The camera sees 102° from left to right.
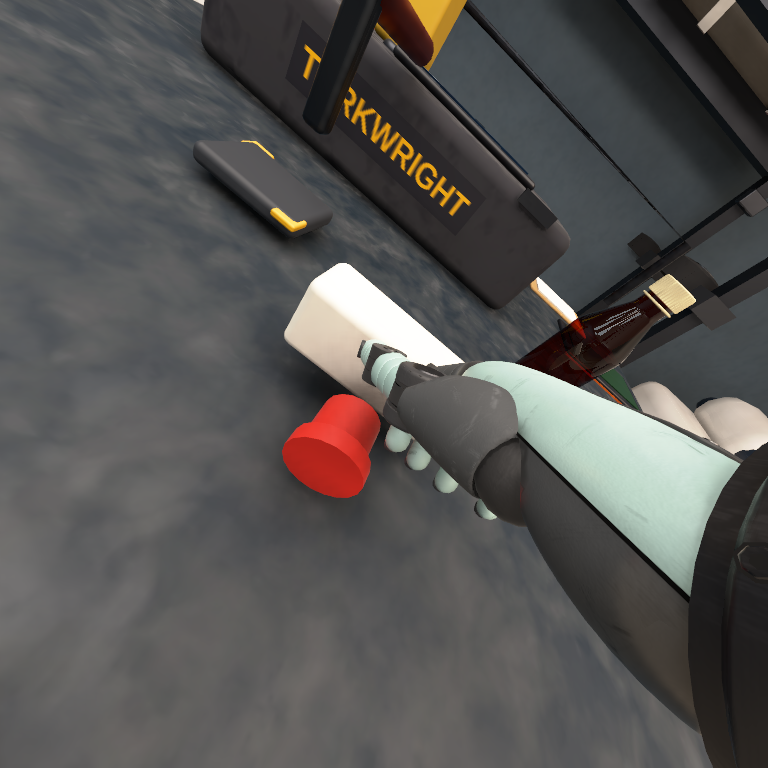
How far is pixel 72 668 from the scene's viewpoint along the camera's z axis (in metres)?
0.118

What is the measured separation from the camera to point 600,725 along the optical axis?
0.776ft

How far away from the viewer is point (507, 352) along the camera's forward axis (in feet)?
1.842

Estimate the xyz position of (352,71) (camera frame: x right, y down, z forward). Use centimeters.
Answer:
(-3.2, -32.2, 31.7)

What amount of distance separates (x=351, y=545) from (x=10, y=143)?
383 millimetres

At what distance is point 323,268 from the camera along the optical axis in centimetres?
37.1

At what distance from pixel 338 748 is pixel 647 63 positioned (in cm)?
378.5

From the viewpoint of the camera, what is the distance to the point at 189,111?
39.8 centimetres

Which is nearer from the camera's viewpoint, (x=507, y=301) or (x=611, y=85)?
(x=507, y=301)

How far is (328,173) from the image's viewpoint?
552 mm

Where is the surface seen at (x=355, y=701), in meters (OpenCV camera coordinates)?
(-0.015, 0.166, 0.161)

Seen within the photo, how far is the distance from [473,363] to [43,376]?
220 mm

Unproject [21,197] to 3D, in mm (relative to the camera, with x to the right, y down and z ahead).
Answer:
(-247, -127, 209)

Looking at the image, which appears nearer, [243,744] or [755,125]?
[243,744]

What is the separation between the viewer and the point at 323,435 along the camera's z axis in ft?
0.542

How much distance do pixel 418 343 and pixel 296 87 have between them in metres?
0.579

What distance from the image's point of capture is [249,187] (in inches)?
12.65

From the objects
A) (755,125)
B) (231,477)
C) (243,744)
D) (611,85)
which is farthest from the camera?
(611,85)

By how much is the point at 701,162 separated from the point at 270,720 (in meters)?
3.921

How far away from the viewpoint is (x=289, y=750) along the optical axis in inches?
5.44

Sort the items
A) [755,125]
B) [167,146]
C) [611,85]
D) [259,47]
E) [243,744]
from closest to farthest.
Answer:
[243,744] < [167,146] < [259,47] < [755,125] < [611,85]

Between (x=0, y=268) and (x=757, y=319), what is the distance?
4.635m

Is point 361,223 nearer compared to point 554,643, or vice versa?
point 554,643
